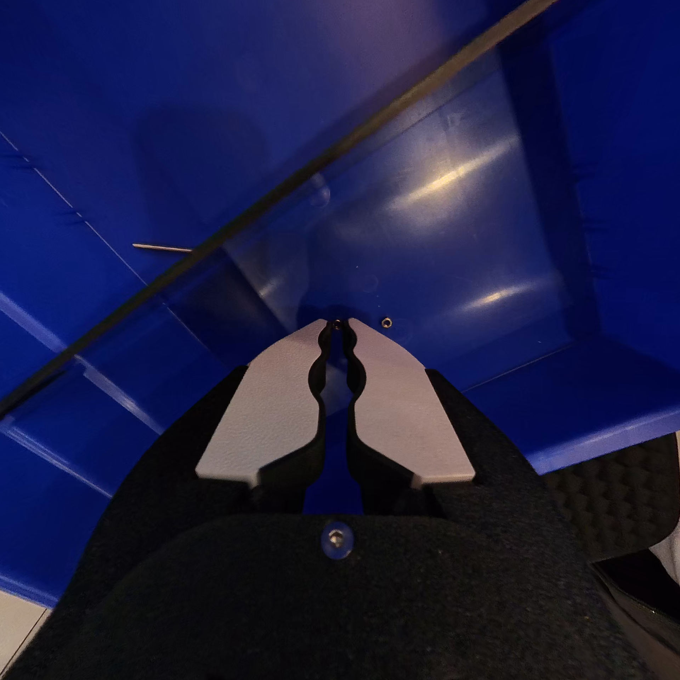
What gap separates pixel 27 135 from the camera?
0.359 feet

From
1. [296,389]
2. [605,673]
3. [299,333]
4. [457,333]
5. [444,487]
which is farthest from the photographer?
[457,333]

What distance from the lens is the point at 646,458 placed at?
0.552 ft

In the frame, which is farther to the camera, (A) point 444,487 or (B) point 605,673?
(A) point 444,487

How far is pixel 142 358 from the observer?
11.9cm

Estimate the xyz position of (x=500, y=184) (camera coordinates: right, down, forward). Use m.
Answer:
(0.066, -0.064, 0.117)

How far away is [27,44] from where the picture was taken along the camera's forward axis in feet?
0.319

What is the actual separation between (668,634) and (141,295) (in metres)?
0.671

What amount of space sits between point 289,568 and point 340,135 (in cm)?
13.1

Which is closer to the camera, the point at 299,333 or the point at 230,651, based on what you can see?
the point at 230,651

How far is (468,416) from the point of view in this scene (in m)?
0.079

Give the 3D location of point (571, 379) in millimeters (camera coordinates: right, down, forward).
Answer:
(113, 19, 139)

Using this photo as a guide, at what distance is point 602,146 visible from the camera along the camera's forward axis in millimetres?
98

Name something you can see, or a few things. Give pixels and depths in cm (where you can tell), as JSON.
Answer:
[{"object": "small metal nut", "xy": [336, 324]}, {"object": "black divider", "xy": [331, 158], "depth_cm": 5.5}, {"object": "blue bin", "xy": [460, 257], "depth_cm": 13.1}, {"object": "thin screw", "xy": [162, 247], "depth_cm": 12.7}]

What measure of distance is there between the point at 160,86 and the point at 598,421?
0.707 feet

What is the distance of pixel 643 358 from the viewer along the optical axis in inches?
5.09

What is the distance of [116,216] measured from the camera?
0.123m

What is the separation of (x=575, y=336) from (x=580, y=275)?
0.034m
